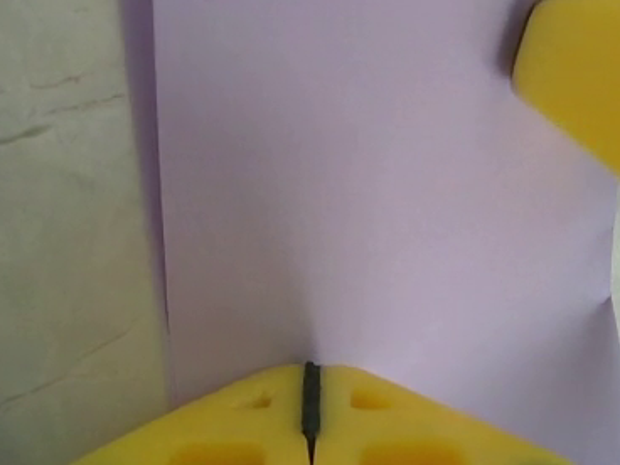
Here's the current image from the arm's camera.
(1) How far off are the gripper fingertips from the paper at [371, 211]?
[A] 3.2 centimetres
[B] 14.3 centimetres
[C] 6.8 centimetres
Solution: A
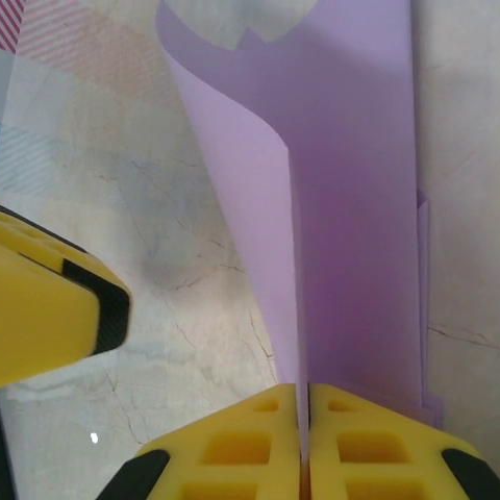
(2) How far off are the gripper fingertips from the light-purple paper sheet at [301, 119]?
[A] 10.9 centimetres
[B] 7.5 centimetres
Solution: B
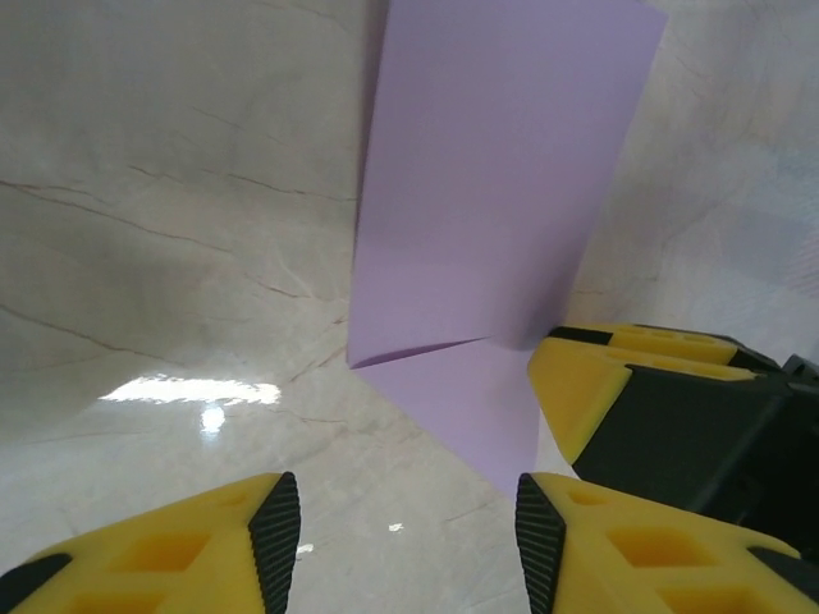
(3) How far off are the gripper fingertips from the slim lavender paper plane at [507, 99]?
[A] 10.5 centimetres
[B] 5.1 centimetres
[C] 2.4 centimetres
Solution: A
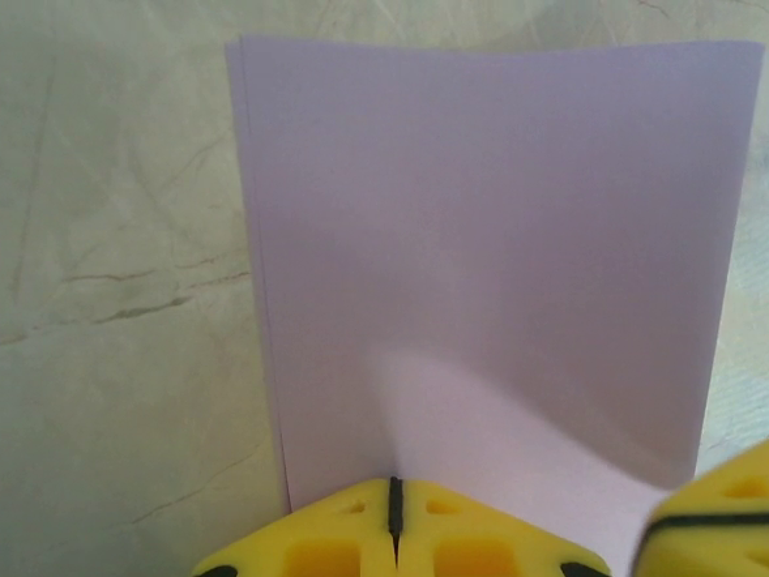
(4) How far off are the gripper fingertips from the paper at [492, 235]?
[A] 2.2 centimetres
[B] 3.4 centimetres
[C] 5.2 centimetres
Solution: C
